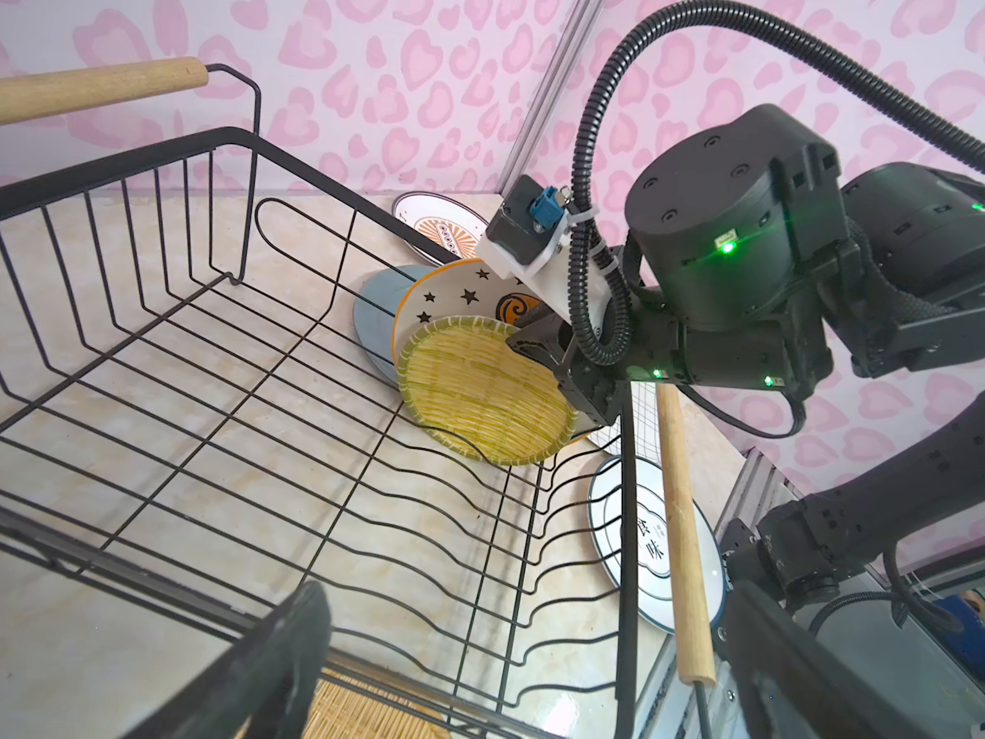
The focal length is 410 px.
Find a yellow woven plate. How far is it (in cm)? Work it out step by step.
Position in the image: (474, 391)
Opposite edges: (428, 324), (535, 461)
Apparent size = √((535 − 428)² + (461 − 324)²) = 174 px
Physical size ≈ 17.4 cm
Distance = focal length × physical size ÷ apparent size = 410 × 17.4 ÷ 174 = 41.0 cm
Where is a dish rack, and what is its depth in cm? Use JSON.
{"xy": [188, 450], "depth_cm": 33.3}
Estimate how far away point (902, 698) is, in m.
0.549
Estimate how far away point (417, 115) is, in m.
0.674
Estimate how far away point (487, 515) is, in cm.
42.6
